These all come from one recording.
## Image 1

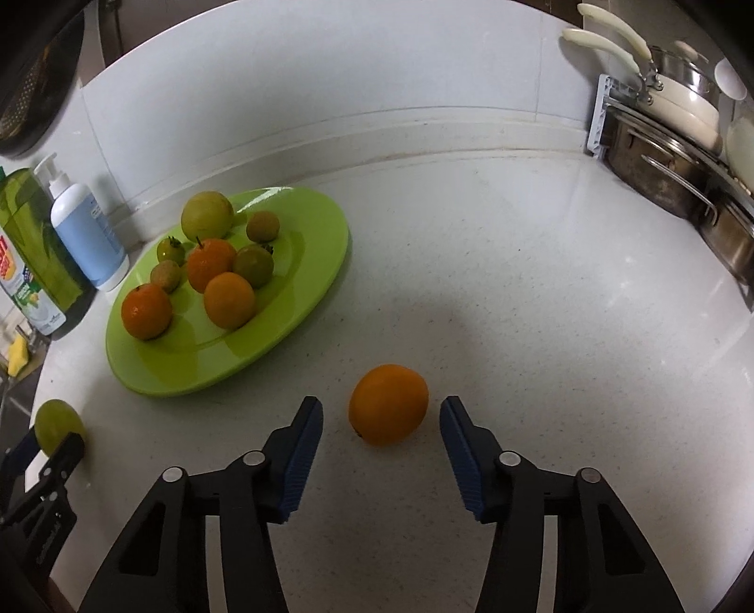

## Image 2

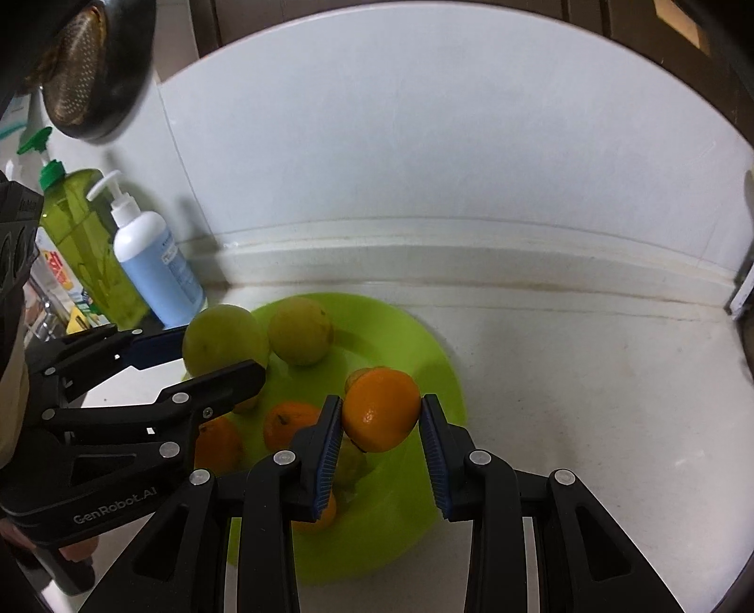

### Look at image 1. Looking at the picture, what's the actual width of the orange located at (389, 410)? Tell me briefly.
Best guess: 3.5 cm.

